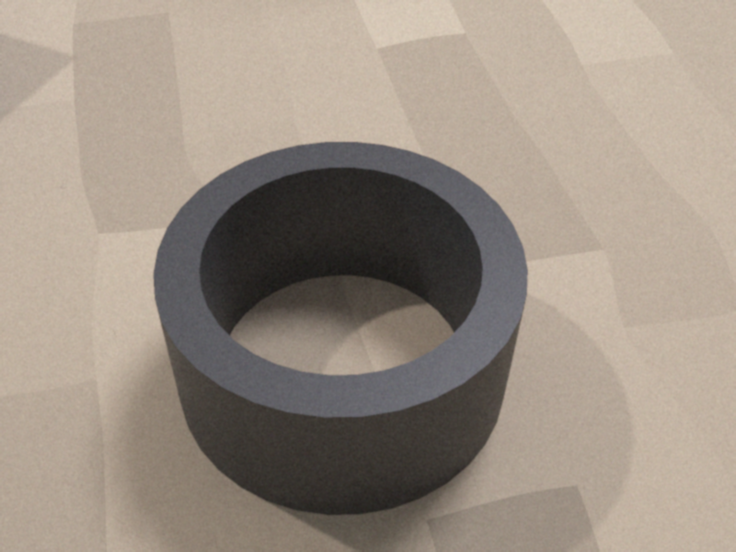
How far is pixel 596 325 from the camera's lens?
28.9 centimetres

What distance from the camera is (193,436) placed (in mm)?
257

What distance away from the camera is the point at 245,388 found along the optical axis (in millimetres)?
212

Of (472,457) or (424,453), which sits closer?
(424,453)

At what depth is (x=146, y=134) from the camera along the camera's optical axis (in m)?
0.350

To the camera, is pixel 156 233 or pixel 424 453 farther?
pixel 156 233

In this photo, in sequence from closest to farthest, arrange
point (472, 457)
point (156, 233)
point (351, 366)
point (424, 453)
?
point (424, 453) → point (472, 457) → point (351, 366) → point (156, 233)

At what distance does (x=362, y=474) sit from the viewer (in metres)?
0.227

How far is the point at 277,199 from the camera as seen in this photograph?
0.879ft

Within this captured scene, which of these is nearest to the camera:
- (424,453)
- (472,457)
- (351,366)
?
(424,453)

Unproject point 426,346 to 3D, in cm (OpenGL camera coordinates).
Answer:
(1.8, -2.2, -28.2)

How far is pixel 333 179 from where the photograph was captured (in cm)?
27.0

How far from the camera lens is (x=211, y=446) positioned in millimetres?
244

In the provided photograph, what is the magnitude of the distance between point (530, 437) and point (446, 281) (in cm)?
5.4

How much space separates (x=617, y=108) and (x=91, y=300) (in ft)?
0.722

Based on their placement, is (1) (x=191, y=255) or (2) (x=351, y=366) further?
(2) (x=351, y=366)

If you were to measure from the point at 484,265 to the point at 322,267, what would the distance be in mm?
74

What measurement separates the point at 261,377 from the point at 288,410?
12 mm

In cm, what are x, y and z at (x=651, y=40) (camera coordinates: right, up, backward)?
(12.7, 10.6, -40.0)

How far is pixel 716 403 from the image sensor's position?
0.269m

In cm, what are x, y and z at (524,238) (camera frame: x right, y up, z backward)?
(5.5, 1.3, -31.5)

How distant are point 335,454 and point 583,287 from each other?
0.395 ft

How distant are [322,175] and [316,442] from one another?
0.087m
